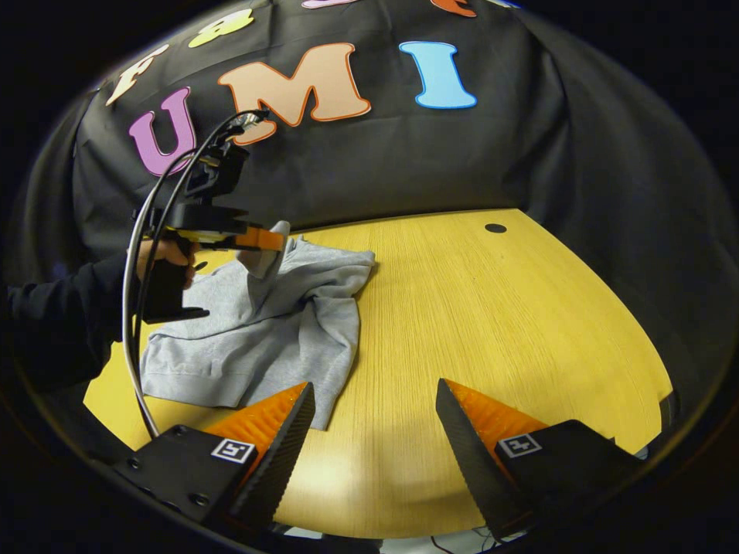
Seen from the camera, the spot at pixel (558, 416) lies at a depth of 16.6 centimetres.
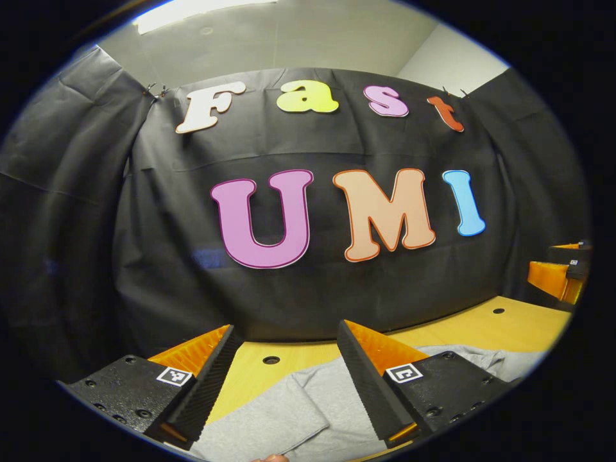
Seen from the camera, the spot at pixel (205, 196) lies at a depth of 57.1 centimetres.
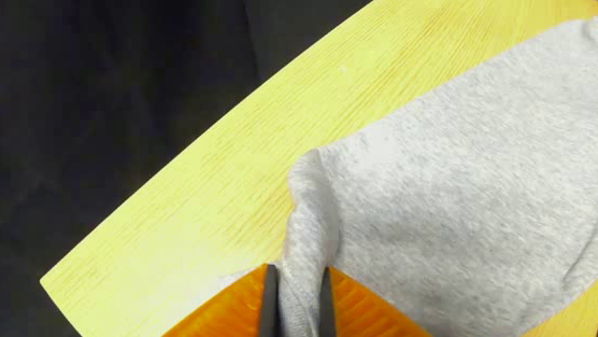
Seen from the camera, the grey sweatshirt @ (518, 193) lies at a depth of 15.4 centimetres.
